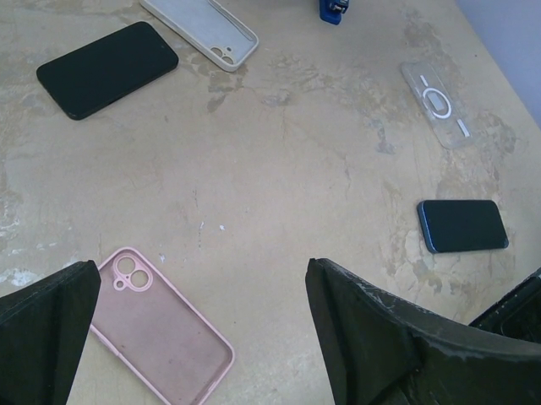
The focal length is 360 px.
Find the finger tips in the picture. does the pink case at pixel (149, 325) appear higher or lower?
lower

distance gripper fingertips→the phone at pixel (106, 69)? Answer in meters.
0.325

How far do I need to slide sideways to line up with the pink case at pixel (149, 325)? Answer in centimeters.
left: 6.0

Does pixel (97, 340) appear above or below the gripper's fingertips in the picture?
below

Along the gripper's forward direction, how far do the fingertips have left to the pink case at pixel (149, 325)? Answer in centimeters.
6.2

